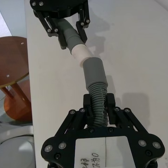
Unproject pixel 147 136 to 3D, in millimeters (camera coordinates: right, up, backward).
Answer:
(51, -42, -108)

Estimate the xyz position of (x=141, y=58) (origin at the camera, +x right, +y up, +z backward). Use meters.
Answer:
(0.134, 0.060, -0.314)

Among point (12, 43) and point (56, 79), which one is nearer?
point (56, 79)

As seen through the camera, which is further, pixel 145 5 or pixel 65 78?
pixel 145 5

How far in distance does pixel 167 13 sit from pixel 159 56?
0.20 metres

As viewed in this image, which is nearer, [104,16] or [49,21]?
[49,21]

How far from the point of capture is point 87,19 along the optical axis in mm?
204

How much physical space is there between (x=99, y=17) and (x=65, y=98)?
0.996 ft

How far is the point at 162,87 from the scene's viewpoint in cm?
26.1

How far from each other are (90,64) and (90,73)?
0.01 metres

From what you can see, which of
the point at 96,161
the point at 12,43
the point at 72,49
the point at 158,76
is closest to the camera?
the point at 96,161

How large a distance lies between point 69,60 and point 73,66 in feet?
0.08

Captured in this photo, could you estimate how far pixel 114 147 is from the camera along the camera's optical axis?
0.10 meters

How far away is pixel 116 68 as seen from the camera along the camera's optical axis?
0.31 m

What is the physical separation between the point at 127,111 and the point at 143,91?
14.1 cm

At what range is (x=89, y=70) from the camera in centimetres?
17.3

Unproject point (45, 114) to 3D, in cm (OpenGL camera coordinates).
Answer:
(-7.5, -5.9, -27.1)

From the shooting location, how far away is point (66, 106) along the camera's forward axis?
0.889 feet

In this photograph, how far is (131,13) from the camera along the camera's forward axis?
1.414 feet

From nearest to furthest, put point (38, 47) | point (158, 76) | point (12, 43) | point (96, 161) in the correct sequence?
point (96, 161) < point (158, 76) < point (38, 47) < point (12, 43)

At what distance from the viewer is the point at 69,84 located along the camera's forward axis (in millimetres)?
299

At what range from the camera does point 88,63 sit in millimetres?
171

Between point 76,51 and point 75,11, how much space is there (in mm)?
70
